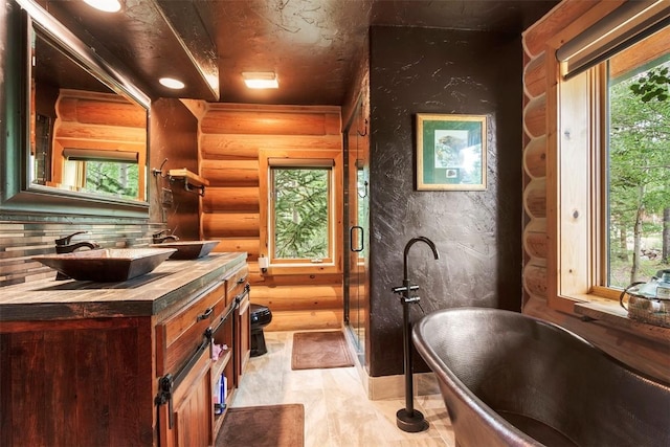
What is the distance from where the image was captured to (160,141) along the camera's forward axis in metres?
2.31

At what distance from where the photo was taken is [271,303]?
3.22 m

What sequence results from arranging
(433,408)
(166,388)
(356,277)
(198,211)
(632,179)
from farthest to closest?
(198,211) → (356,277) → (433,408) → (632,179) → (166,388)

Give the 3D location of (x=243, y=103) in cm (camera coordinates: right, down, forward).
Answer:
(-98, -129, 319)

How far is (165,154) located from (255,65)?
1.02m

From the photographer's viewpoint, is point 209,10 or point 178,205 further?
point 178,205

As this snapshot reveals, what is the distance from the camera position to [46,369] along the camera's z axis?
87 centimetres

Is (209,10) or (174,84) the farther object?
(174,84)

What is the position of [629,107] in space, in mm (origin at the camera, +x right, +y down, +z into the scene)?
(1562, -616, 1585)

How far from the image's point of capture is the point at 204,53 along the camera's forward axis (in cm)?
202

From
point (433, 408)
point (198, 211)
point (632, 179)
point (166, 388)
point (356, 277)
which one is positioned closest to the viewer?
point (166, 388)

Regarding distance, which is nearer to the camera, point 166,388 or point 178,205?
point 166,388

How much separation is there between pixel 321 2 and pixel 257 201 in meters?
1.97

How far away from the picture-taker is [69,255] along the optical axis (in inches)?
42.4

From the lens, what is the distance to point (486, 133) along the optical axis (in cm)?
205

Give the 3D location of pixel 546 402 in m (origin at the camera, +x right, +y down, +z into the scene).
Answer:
(1.05, 0.89, 1.49)

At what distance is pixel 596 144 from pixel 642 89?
1.09 ft

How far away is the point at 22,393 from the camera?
864 millimetres

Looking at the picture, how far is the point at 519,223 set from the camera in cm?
210

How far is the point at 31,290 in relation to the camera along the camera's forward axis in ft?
3.35

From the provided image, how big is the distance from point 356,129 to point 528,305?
185 cm

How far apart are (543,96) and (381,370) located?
81.0 inches

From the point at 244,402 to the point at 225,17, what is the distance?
2481 millimetres
